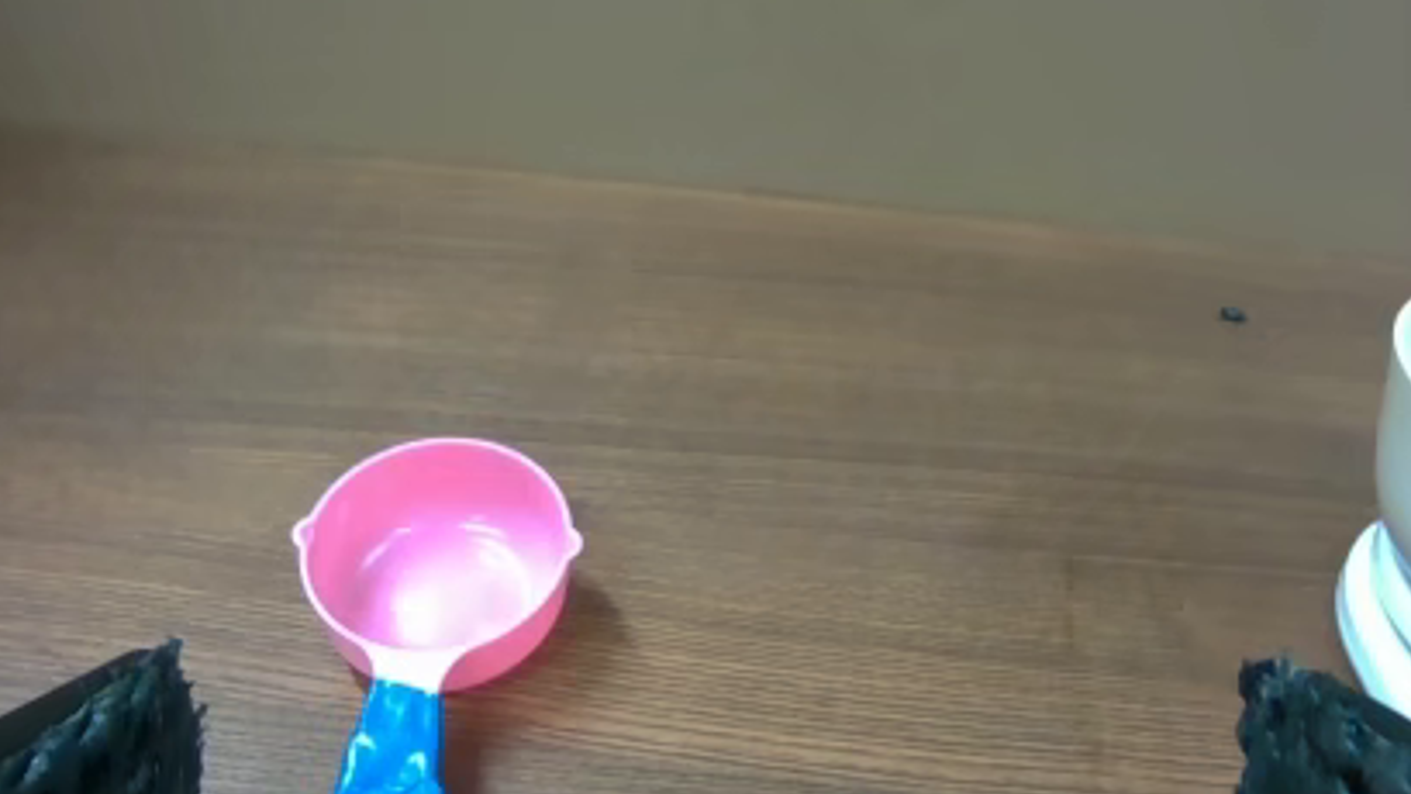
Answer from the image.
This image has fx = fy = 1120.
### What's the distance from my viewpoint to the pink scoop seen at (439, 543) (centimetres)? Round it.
Approx. 33 centimetres.

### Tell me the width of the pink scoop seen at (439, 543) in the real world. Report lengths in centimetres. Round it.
Approx. 7 centimetres.

